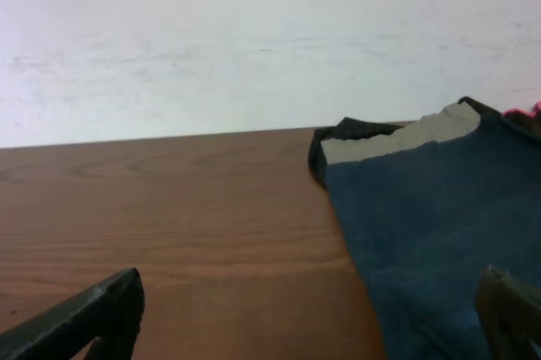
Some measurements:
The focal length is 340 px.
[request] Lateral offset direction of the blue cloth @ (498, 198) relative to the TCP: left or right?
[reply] Right.
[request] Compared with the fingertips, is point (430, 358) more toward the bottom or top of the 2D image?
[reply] Bottom.
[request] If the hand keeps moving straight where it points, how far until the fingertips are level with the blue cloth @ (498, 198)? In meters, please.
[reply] 0.251 meters.
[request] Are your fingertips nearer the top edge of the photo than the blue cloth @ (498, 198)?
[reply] No.
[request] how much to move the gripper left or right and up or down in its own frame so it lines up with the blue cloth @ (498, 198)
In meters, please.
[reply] 0.207 meters right, then 0.107 meters down.
